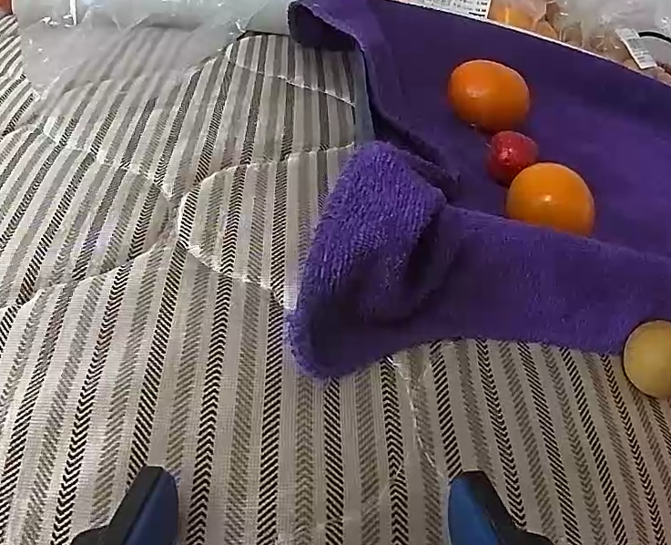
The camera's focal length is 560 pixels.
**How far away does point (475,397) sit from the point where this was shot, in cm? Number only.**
15.3

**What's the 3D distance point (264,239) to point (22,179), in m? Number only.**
0.100

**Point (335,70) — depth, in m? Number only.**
0.297

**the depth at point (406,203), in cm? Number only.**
14.1

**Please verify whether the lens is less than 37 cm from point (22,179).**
Yes

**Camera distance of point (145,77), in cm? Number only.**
25.7

